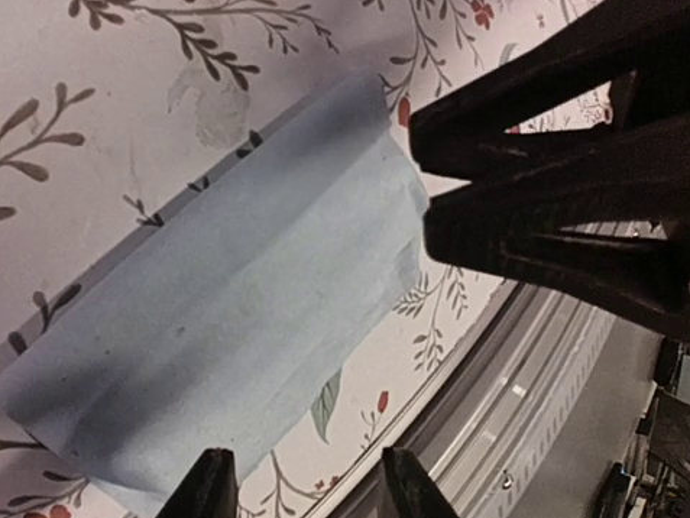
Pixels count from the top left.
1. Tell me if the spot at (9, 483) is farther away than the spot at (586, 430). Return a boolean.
false
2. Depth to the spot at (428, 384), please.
Somewhere near 198 millimeters.
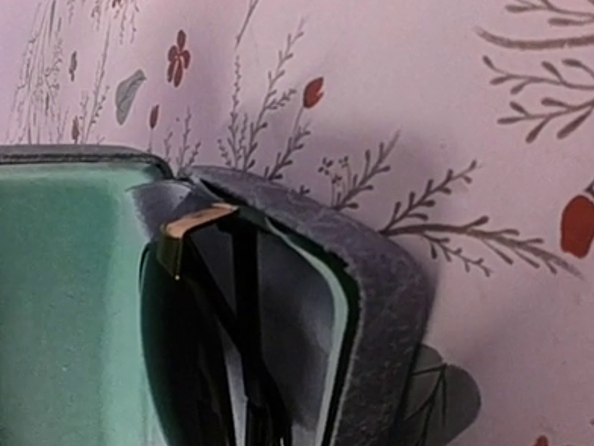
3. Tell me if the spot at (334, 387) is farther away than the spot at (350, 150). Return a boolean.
false
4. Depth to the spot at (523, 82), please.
Somewhere near 69 millimeters.
